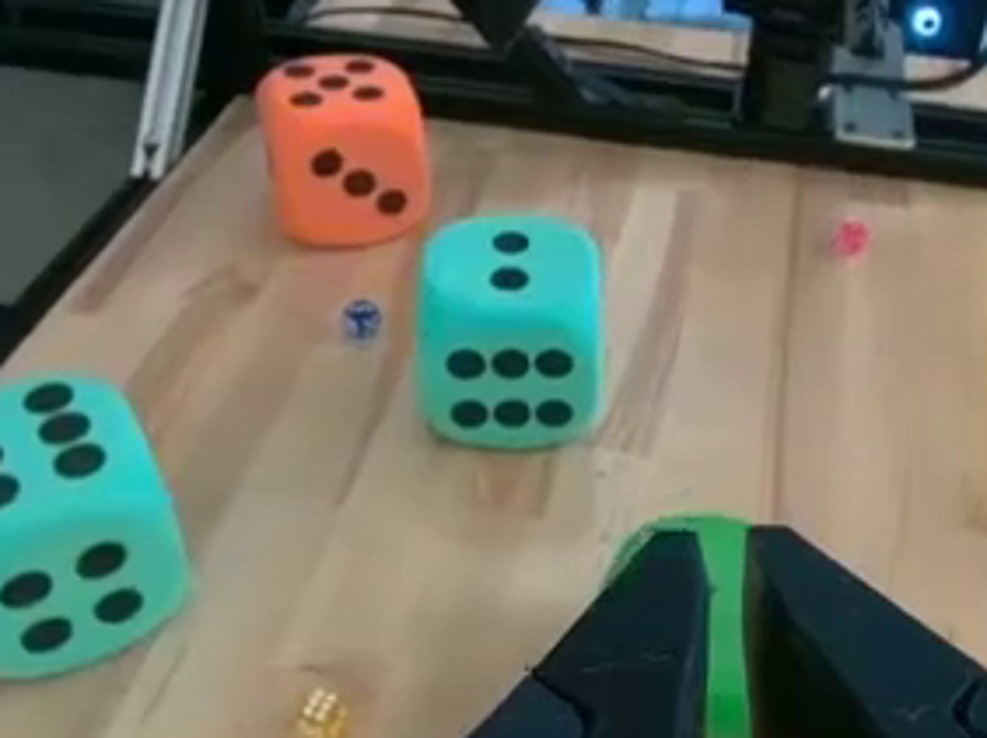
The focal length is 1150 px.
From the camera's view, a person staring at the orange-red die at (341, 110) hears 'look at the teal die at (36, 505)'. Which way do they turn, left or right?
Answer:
Left
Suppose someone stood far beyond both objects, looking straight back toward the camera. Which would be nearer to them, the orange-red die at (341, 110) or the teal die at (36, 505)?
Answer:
The orange-red die
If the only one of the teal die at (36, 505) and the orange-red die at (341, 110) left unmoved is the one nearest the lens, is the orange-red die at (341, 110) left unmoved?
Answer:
No
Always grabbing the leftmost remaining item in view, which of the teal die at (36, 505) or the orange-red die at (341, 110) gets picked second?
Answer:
The orange-red die
